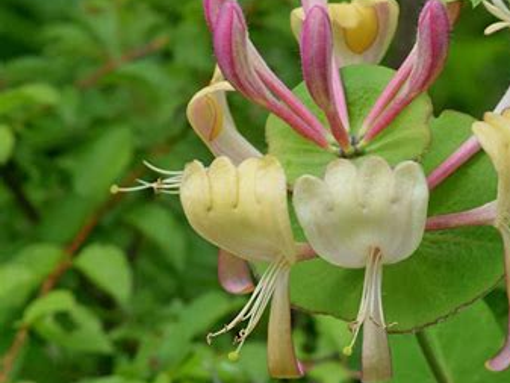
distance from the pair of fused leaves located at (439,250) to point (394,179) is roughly 1.1 inches
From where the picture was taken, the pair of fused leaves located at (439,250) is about 11.0 inches away.
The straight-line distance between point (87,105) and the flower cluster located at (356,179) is 7.4 inches.
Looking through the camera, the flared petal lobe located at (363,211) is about 10.0 inches away.
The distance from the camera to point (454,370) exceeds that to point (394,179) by 3.1 inches.
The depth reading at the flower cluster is 10.0 inches.
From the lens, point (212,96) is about 10.8 inches away.
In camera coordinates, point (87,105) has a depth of 17.0 inches.
